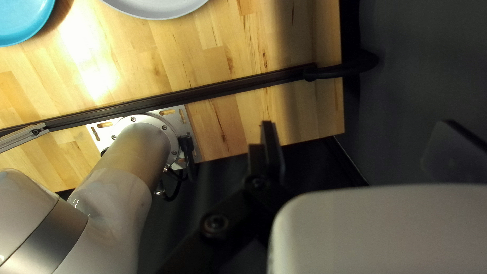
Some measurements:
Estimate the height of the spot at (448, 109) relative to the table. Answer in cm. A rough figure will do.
approx. 15 centimetres
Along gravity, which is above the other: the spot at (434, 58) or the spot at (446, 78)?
the spot at (446, 78)
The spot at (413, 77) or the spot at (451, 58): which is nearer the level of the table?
the spot at (413, 77)
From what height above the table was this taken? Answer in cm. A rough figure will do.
approx. 46 centimetres
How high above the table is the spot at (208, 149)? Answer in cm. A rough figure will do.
approx. 0 centimetres
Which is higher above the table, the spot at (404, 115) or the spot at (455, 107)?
the spot at (455, 107)
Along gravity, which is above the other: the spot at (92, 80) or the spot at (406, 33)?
the spot at (406, 33)
